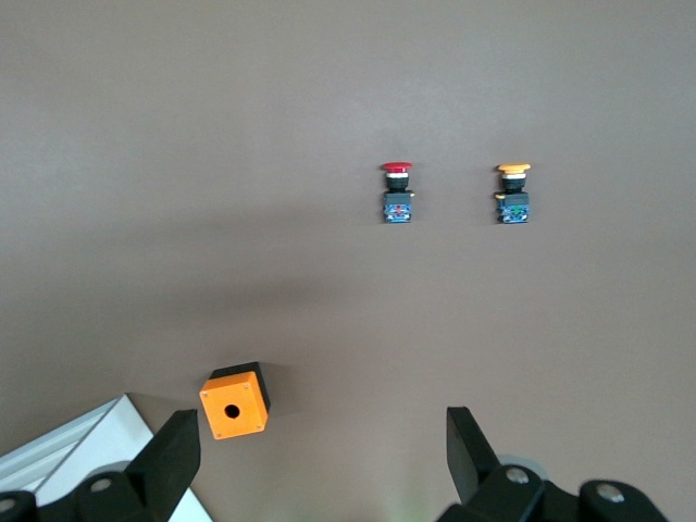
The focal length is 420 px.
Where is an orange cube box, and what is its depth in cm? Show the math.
Location: (235, 402)
Edges: (226, 372), (243, 435)
Size in pixels = √((243 − 226)² + (435 − 372)²) = 65 px
Real size ≈ 9.0 cm
Depth = focal length × real size ÷ size in pixels = 420 × 9.0 ÷ 65 = 58.2 cm
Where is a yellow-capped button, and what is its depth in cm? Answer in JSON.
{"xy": [514, 193], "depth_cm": 54.8}
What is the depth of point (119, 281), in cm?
59.6
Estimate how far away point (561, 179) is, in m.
0.57
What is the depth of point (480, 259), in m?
0.59
